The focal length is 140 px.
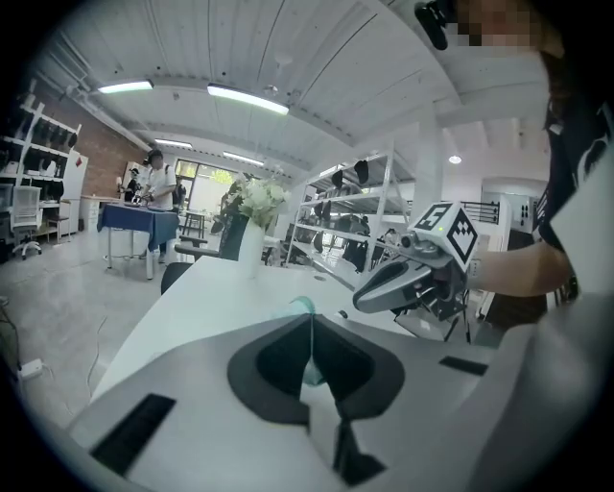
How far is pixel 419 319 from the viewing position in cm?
111.9

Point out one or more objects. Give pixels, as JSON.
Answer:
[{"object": "pouch", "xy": [299, 305]}]

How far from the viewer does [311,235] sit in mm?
3784

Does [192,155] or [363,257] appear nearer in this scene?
[363,257]

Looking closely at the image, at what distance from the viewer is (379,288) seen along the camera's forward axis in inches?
6.58

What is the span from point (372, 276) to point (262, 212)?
0.332 meters

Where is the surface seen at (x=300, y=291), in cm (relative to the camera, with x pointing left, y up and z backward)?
(3.1, -15.3, -46.5)

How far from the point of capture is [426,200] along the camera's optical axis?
3.873 ft

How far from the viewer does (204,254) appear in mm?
664

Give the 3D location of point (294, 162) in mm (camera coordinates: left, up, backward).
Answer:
(466, 2394, -3869)

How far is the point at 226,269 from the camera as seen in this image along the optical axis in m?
0.466

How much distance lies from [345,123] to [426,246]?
9.368ft

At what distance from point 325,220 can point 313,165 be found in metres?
3.021

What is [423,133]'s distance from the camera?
46.18 inches

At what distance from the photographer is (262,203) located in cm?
37.5

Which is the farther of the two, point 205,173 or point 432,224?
point 205,173

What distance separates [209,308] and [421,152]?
2101 millimetres
